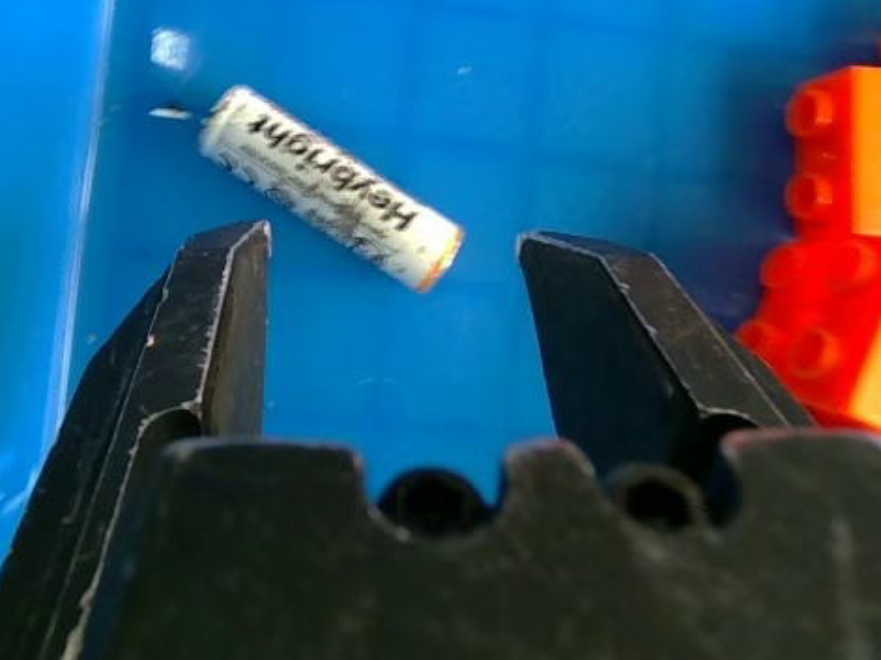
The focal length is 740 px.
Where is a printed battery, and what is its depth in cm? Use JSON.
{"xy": [330, 184], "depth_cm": 13.5}
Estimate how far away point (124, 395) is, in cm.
6.9
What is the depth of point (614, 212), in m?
0.15
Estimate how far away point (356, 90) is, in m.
0.15
